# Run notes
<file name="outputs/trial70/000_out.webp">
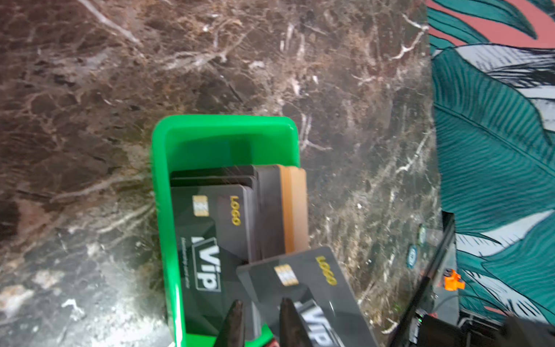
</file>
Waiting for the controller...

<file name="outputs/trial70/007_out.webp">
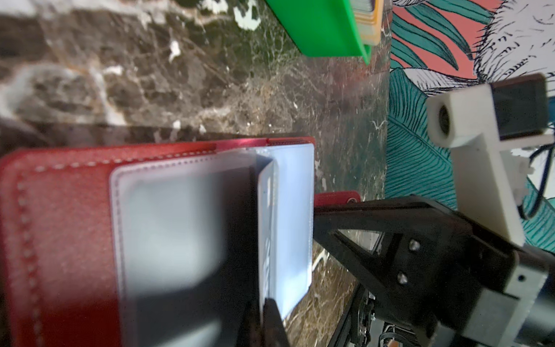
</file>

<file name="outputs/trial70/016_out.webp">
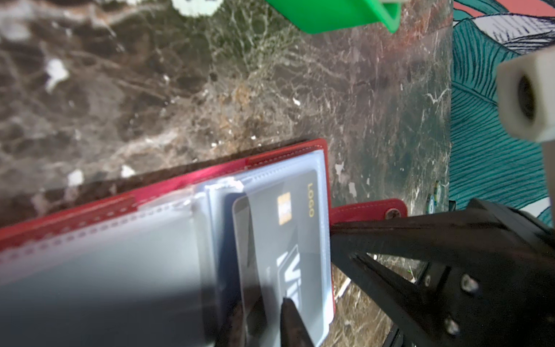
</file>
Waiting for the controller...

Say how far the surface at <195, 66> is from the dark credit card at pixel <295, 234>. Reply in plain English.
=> The surface at <195, 66> and the dark credit card at pixel <295, 234> sit about 0.075 m from each other.
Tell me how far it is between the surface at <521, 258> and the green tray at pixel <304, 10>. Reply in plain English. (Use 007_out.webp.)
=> In the real scene, the surface at <521, 258> and the green tray at pixel <304, 10> are separated by 0.149 m, point to point.
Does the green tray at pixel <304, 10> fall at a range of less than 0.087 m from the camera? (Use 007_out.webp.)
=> No
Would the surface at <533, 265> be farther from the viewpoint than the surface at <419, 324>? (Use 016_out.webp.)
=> No
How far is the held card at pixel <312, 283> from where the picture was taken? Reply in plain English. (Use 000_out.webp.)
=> The z-distance from the camera to the held card at pixel <312, 283> is 0.123 m.
